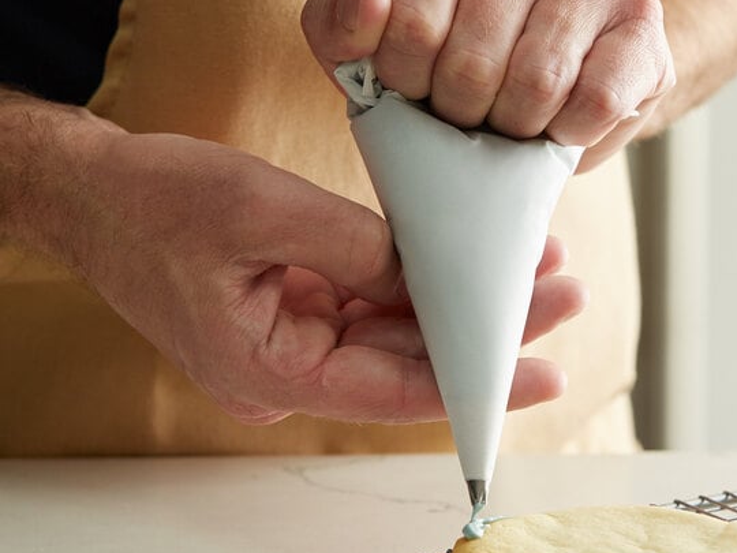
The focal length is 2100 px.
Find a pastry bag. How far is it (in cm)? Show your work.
Location: (459, 249)
Endpoints: (365, 60), (483, 503)
Size in pixels = sqrt((483 - 365)^2 + (503 - 60)^2) = 458 px
True size ≈ 17.0 cm
Depth = focal length * true size / size in pixels = 2100 * 17.0 / 458 = 77.9 cm
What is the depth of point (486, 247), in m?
0.773
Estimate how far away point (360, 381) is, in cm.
81.6
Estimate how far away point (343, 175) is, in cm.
104.4
